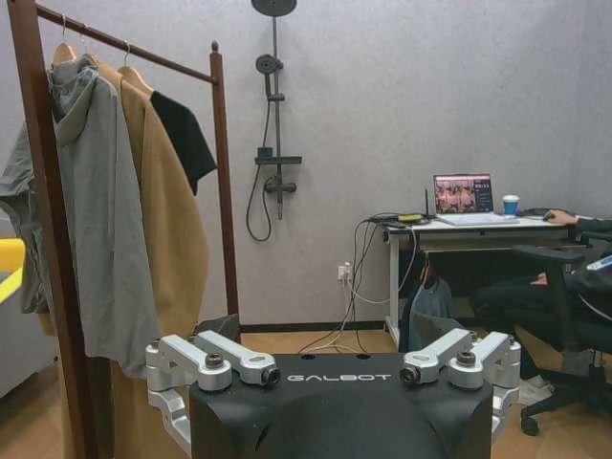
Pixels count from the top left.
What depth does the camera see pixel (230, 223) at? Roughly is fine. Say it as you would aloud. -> One hundred thirty-nine centimetres.
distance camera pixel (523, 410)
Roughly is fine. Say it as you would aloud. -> One hundred twenty-six centimetres.
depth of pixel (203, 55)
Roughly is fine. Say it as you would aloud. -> One hundred eighty-two centimetres.
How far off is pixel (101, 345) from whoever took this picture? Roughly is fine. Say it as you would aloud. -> Seventy-two centimetres.
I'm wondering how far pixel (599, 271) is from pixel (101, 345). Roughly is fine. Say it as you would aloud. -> One hundred sixty-two centimetres.
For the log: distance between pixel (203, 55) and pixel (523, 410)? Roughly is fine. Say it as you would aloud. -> Two hundred twenty-three centimetres.
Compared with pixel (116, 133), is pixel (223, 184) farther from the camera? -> Yes.
